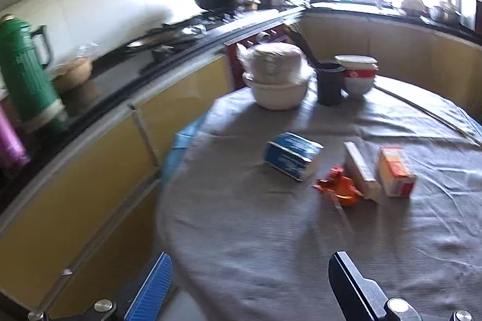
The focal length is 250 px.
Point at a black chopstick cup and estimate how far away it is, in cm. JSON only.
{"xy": [330, 82], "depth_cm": 58.2}
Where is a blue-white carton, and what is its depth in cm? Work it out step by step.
Pixel: (292, 156)
Edge pixels: (266, 145), (315, 165)
Apparent span = √((315 - 266)² + (165 - 145)²) = 53 px
Real span ≈ 9.9 cm
Depth = focal length · real span / apparent span = 250 · 9.9 / 53 = 46.7 cm
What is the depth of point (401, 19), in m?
1.066
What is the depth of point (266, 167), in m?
0.479
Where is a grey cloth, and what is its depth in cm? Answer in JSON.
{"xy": [290, 256], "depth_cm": 34.1}
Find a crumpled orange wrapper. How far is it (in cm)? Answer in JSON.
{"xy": [339, 188], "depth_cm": 36.9}
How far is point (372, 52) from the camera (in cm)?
130.0
